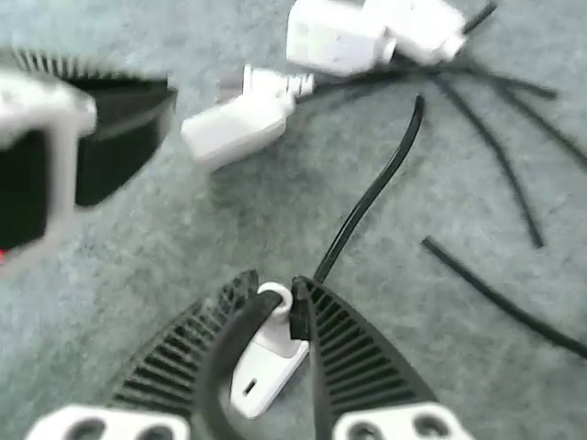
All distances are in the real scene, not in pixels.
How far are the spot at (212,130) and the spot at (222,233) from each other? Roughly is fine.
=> 5 cm
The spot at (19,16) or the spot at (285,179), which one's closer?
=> the spot at (285,179)
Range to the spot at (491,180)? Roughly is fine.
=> 20 cm
